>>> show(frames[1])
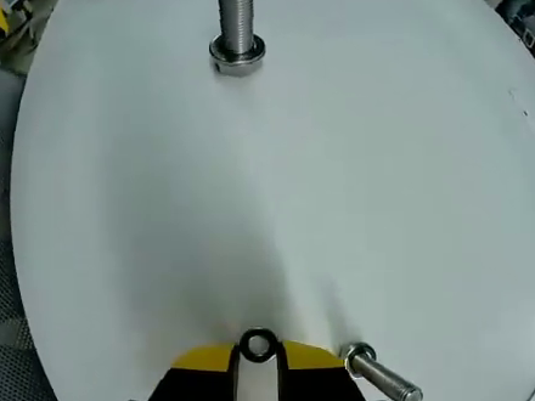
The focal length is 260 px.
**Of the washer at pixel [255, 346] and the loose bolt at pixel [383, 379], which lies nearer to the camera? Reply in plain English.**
From the camera's viewpoint, the closer of the washer at pixel [255, 346] and the loose bolt at pixel [383, 379] is the loose bolt.

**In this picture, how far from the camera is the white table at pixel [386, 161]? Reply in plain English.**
The white table at pixel [386, 161] lies at roughly 15.6cm from the camera.

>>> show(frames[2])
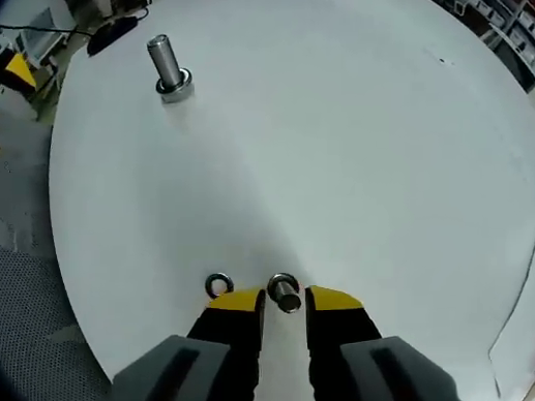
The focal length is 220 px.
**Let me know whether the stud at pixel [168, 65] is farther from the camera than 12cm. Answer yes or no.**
Yes.

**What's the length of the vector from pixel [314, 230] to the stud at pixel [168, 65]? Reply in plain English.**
A string stretched from pixel [314, 230] to the stud at pixel [168, 65] would measure 18.2cm.

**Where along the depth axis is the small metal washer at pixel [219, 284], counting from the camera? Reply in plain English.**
The camera depth at the small metal washer at pixel [219, 284] is 14.0cm.

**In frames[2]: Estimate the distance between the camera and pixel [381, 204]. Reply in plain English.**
The distance between the lens and pixel [381, 204] is 15.5cm.

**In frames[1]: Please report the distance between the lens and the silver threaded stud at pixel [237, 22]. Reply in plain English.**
Along the camera's viewing axis, the silver threaded stud at pixel [237, 22] is 12.3cm out.

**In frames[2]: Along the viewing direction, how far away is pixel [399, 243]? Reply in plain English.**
Pixel [399, 243] sits 14.6cm from the camera.

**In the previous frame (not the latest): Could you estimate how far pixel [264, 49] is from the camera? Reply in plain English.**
Along the camera's viewing axis, pixel [264, 49] is 15.1cm out.

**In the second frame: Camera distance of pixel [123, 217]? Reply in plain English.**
Pixel [123, 217] lies at roughly 15.3cm from the camera.

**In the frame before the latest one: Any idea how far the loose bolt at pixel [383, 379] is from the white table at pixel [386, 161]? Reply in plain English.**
The distance of the loose bolt at pixel [383, 379] from the white table at pixel [386, 161] is about 12.8cm.

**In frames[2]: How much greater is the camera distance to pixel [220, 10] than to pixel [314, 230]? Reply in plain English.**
The distance from the camera to pixel [220, 10] exceeds that to pixel [314, 230] by 9.9cm.

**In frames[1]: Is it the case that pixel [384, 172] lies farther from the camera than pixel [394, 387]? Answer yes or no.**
Yes.

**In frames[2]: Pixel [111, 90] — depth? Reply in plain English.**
The z-distance from the camera to pixel [111, 90] is 19.9cm.

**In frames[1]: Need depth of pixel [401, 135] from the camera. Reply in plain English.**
From the look of it, pixel [401, 135] is 16.4cm from the camera.

